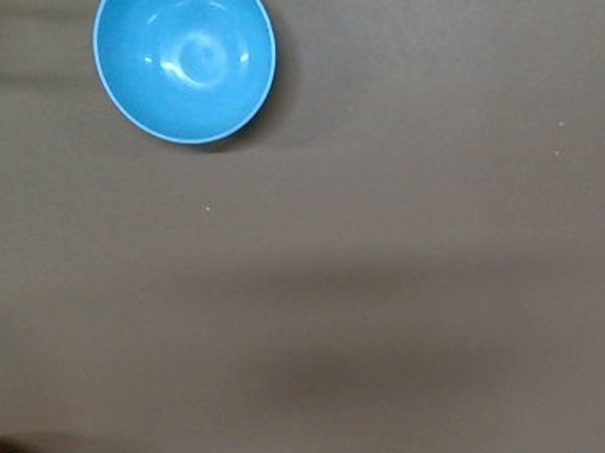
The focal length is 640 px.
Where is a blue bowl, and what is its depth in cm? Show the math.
Position in the image: (182, 30)
Endpoints: (94, 48), (276, 48)
Span in the image = 276 - 94 = 182 px
True span ~ 13.3 cm
Distance from the camera = focal length * true span / span in the image = 640 * 13.3 / 182 = 46.8 cm
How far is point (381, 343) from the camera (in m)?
0.58
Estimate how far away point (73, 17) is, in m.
0.51
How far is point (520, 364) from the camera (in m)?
0.59
